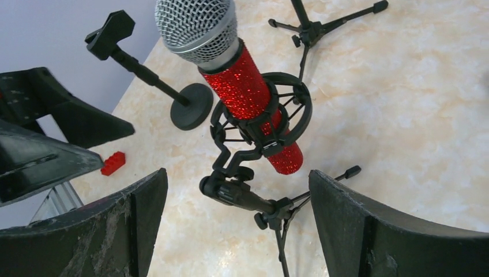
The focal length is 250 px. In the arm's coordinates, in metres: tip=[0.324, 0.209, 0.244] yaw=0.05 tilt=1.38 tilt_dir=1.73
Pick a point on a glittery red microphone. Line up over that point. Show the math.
Glittery red microphone: at (198, 24)
Where the gripper would land: (325, 226)
Gap right in the image ≈ 0.003 m
Gap up in the image ≈ 0.073 m
Image right, in the arm's axes = (cos(yaw), sin(yaw)) = (cos(0.05), sin(0.05)) = (0.999, 0.050)
Image up, in the arm's axes = (-sin(yaw), cos(yaw)) = (-0.050, 0.999)
Move = gap right × image right + gap up × image up = 0.003 × (0.999, 0.050) + 0.073 × (-0.050, 0.999) = (-0.001, 0.073) m
Goal = tip + move = (0.324, 0.209) + (-0.001, 0.073) = (0.323, 0.282) m
Distance to move = √((-0.001)² + 0.073²) = 0.073 m
Lined up before the move (within 0.02 m)? 0.073 ≥ 0.02, so no
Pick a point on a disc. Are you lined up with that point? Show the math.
Disc: at (189, 115)
Where the gripper would land: (325, 226)
Gap right in the image ≈ -0.239 m
Gap up in the image ≈ 0.235 m
Image right, in the arm's axes = (cos(yaw), sin(yaw)) = (cos(0.05), sin(0.05)) = (0.999, 0.050)
Image up, in the arm's axes = (-sin(yaw), cos(yaw)) = (-0.050, 0.999)
Move = gap right × image right + gap up × image up = -0.239 × (0.999, 0.050) + 0.235 × (-0.050, 0.999) = (-0.251, 0.223) m
Goal = tip + move = (0.324, 0.209) + (-0.251, 0.223) = (0.073, 0.432) m
Distance to move = √((-0.251)² + 0.223²) = 0.336 m
Lined up (within 0.02 m)? 0.336 ≥ 0.02, so no
